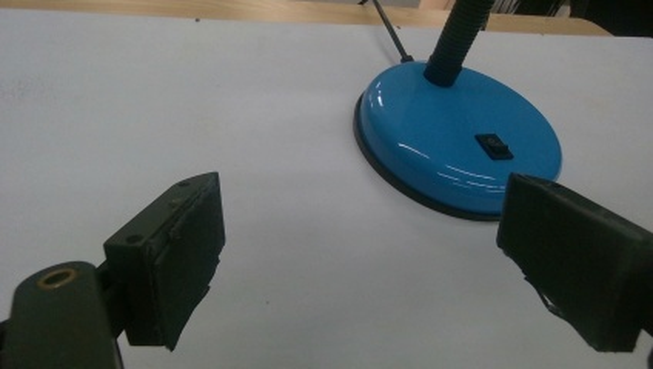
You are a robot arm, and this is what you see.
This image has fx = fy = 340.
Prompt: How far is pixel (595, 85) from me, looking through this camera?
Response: 13.5 inches.

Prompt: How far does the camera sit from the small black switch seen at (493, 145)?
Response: 7.9 inches.

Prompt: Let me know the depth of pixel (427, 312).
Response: 6.2 inches.

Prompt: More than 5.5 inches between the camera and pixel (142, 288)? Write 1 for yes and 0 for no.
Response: 0

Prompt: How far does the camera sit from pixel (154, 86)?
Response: 9.1 inches.

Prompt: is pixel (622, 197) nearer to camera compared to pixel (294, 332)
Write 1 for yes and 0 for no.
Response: 0

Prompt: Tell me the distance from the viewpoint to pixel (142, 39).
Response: 10.4 inches.

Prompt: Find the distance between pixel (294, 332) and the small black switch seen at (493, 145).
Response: 6.1 inches.

